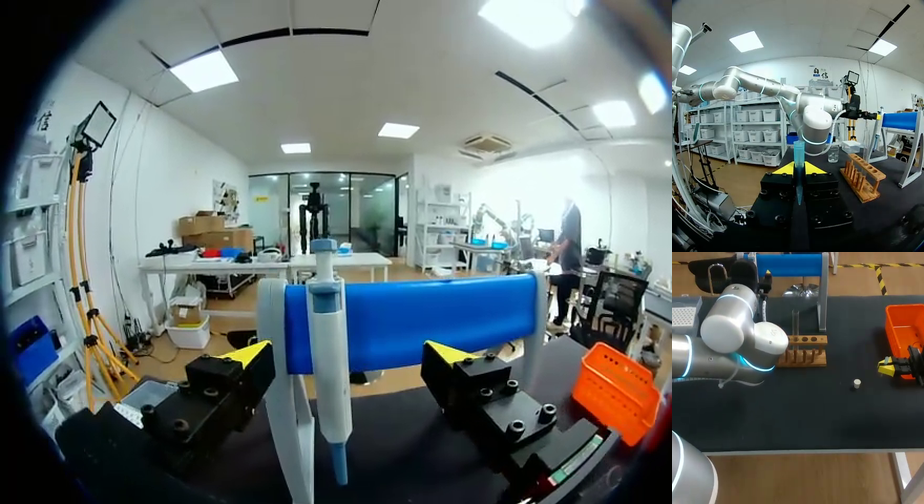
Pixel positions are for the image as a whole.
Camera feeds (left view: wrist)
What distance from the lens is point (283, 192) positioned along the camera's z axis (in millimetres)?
5514

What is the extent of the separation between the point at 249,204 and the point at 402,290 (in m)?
6.156

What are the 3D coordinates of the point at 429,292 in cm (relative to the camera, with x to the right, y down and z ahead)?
(6.6, 2.4, 17.0)

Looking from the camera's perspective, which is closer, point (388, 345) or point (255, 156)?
point (388, 345)

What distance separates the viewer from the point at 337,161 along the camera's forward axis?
535.2 cm

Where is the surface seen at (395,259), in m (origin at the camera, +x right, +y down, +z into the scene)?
(1.240, -0.074, 5.615)

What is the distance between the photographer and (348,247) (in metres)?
1.969

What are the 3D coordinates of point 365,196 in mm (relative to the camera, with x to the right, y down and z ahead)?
(509, -1777, 5724)

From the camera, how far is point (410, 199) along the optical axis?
15.667 ft

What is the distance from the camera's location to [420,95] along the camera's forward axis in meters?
1.996

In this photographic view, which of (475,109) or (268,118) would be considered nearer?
(475,109)

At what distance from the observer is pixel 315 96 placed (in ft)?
7.170

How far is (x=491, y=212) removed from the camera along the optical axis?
221.2 cm

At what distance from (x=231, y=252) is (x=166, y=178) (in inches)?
67.34

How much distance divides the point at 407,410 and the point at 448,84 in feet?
9.009

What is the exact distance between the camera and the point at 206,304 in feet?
8.405

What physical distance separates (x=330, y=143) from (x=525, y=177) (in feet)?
13.521

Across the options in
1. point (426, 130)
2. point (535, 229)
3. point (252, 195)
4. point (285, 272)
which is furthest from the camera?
point (252, 195)

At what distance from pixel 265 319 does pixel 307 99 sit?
2.988m

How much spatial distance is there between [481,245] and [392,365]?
3.470 meters

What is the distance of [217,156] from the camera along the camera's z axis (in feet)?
11.115

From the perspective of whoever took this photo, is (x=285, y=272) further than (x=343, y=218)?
No

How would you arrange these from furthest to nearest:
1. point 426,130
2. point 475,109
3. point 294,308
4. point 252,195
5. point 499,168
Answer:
point 252,195 → point 499,168 → point 426,130 → point 475,109 → point 294,308
